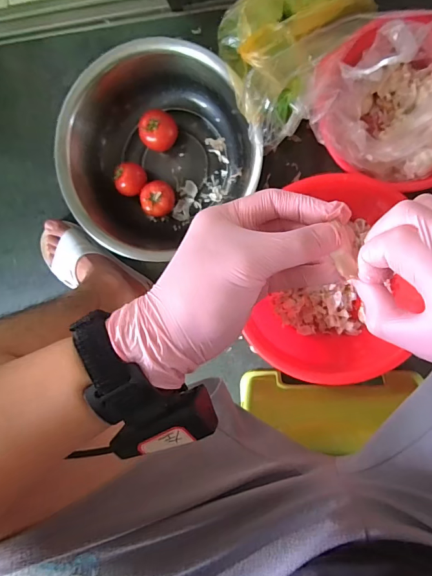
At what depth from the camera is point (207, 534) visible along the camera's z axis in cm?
33.9

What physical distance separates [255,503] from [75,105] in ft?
2.275

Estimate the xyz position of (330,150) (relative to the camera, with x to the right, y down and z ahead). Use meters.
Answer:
(0.188, -0.224, 0.605)

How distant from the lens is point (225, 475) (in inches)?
15.20

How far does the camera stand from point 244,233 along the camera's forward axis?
0.736 ft

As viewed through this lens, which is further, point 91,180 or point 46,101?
point 46,101

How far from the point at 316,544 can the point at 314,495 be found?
0.054 m

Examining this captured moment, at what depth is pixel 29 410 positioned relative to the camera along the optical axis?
0.732 feet

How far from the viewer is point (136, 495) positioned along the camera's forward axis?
333 millimetres

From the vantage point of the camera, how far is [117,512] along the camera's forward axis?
322 mm

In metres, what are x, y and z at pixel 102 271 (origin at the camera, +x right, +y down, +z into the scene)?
(-0.207, -0.030, 0.726)

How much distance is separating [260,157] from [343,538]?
54.5 cm

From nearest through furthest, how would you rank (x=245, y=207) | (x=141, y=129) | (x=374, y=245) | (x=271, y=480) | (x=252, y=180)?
(x=374, y=245)
(x=245, y=207)
(x=271, y=480)
(x=252, y=180)
(x=141, y=129)

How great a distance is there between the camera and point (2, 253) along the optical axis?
0.876 meters

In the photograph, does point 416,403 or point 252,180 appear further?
point 252,180

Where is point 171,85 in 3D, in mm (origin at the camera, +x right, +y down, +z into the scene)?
(-82, -382, 729)

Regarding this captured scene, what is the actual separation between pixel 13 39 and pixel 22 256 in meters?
0.460

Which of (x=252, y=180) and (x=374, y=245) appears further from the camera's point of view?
(x=252, y=180)

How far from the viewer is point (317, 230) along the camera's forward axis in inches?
8.98

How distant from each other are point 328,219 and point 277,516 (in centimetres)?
28.5

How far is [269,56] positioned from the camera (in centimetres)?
55.5

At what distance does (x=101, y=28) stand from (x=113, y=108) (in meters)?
0.226

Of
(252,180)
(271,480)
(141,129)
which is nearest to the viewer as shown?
(271,480)
